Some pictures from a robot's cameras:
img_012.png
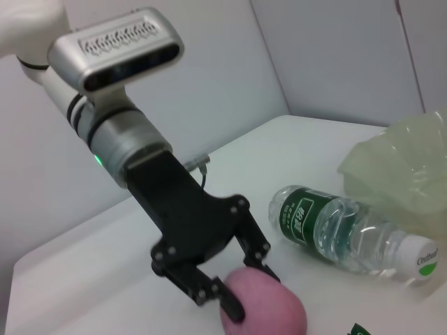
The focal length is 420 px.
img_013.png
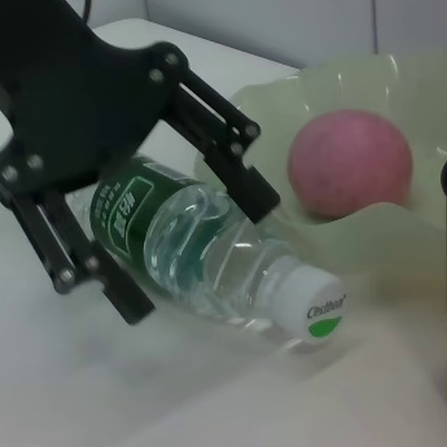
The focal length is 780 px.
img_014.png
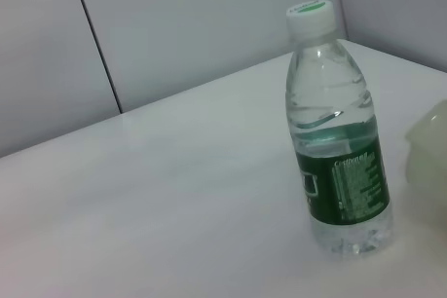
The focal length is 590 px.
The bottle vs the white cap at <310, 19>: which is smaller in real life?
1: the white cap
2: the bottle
1
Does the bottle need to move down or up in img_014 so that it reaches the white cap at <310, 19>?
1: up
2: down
1
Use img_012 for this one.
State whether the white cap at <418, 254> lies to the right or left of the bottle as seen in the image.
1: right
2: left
1
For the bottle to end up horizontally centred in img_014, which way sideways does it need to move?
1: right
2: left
2
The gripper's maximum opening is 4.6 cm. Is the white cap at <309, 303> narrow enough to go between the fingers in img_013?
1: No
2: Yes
2
